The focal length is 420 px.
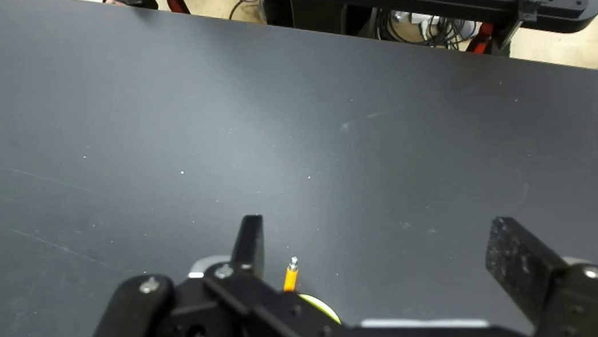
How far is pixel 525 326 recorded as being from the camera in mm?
399

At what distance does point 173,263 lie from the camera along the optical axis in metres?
0.441

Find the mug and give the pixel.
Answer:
[321, 306]

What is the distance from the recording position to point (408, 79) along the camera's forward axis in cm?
49.4

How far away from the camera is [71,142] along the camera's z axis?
49.8cm

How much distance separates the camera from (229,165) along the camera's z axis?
0.474 m

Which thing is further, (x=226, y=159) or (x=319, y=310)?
(x=226, y=159)

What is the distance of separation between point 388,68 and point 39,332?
0.475 metres

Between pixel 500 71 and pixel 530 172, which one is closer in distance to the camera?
pixel 530 172

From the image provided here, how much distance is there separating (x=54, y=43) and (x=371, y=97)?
16.13 inches

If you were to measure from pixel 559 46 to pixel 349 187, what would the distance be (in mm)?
1251

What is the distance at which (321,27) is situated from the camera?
26.35 inches

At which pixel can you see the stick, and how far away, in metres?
(289, 279), 0.309 metres

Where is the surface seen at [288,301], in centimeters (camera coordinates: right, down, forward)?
(-0.2, 3.0, 9.4)

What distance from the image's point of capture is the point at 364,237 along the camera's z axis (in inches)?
17.19

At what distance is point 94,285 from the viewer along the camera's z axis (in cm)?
43.9

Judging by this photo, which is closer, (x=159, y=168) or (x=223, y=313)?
(x=223, y=313)

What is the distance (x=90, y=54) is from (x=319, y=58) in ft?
0.954

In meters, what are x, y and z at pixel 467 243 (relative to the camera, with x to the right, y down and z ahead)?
(0.172, 0.077, 0.428)
